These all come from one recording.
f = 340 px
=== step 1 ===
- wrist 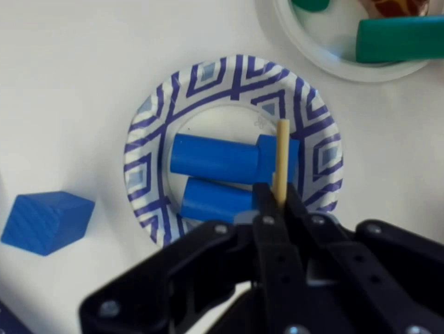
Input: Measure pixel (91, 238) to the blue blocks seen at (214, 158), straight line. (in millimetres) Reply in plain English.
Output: My estimate is 110 millimetres.
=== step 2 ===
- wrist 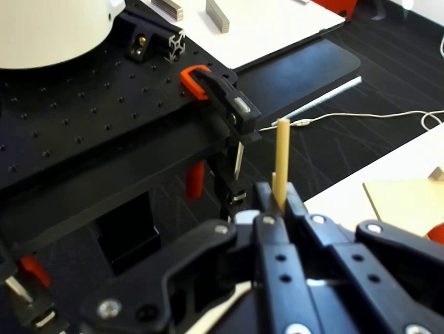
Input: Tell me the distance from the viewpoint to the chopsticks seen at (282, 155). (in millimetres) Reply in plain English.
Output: I'd say 155 millimetres.
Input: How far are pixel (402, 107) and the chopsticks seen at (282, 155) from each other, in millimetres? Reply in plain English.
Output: roughly 1992 millimetres
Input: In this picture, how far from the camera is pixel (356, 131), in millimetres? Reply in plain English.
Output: About 1716 millimetres.
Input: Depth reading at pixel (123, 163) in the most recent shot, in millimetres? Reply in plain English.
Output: 279 millimetres from the camera.
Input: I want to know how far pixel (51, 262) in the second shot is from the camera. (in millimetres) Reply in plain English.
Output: It's about 1158 millimetres away.
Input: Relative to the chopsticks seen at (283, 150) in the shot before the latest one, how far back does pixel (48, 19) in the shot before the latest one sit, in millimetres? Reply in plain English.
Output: Pixel (48, 19) in the shot before the latest one sits 97 millimetres further back.
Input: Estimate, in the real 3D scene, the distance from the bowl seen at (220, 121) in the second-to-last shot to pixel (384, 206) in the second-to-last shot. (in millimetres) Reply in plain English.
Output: It comes to 145 millimetres.
